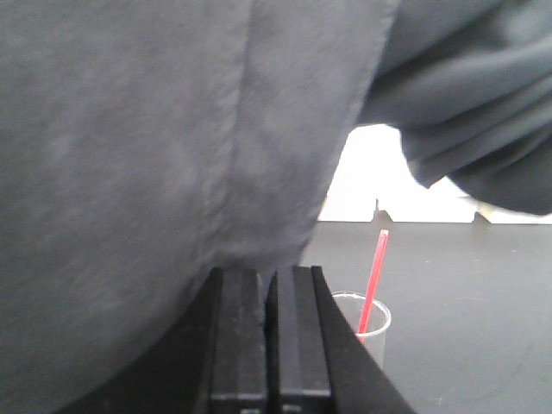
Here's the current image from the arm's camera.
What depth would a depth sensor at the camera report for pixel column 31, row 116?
8.1 cm
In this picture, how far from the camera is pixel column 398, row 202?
68.0 cm
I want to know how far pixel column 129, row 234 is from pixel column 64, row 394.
4.0 cm
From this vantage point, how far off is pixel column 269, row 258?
12.0 cm
